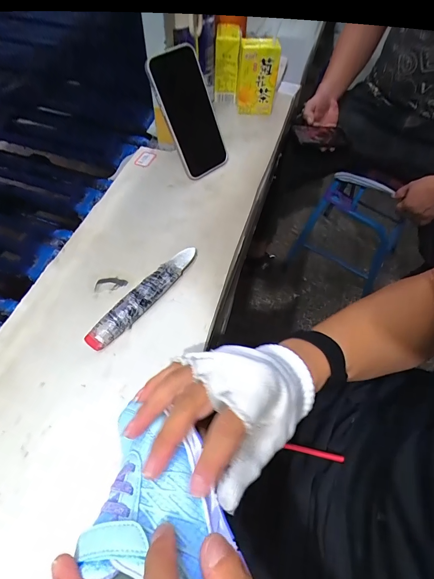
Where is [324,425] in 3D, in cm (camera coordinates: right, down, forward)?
(12.7, 16.1, 37.8)

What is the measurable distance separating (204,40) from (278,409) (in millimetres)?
599

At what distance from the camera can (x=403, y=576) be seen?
25.0cm

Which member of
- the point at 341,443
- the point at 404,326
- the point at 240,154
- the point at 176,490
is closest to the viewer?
the point at 176,490

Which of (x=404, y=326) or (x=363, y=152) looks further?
(x=363, y=152)

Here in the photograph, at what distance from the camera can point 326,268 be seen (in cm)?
133.3

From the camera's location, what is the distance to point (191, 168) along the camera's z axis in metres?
0.486

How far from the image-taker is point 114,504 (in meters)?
0.215

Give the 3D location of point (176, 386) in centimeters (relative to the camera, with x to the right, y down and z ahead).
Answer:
(-3.3, 7.8, 25.7)

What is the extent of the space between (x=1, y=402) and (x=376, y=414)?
0.397m

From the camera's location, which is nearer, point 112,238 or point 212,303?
point 212,303

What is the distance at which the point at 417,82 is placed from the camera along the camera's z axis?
0.719 metres

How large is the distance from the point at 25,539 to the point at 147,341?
193mm

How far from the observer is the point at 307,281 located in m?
1.295

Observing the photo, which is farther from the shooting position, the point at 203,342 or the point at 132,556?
the point at 203,342

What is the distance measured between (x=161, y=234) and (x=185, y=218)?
0.148 feet

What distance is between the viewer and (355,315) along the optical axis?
351mm

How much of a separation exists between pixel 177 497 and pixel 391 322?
0.880 ft

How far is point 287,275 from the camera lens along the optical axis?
1266mm

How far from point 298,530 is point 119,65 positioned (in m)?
0.835

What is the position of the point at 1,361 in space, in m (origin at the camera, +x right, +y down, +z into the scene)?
(-0.228, 0.076, 0.338)

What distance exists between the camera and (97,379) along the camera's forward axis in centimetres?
33.3

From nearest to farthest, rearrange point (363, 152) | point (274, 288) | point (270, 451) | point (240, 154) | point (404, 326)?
point (270, 451) < point (404, 326) < point (240, 154) < point (363, 152) < point (274, 288)
